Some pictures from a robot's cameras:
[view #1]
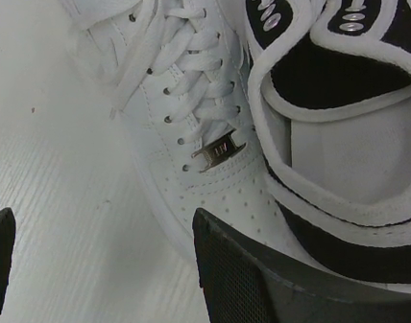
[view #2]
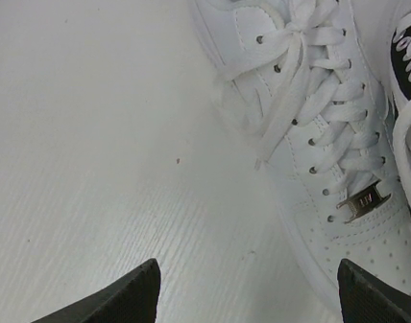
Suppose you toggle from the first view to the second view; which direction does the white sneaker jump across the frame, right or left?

right

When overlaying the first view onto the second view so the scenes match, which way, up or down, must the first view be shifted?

down

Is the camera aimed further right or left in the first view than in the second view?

right

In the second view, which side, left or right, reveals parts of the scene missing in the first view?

left

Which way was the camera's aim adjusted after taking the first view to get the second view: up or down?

up

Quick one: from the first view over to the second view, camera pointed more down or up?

up

